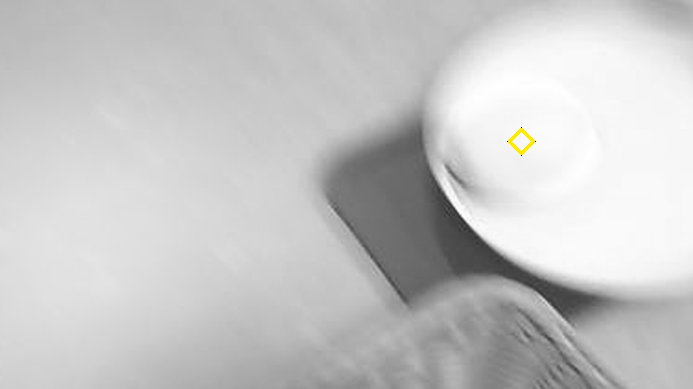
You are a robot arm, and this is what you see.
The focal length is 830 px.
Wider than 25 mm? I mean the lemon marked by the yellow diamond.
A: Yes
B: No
A: Yes
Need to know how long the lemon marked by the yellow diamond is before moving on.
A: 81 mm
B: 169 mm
A: 81 mm
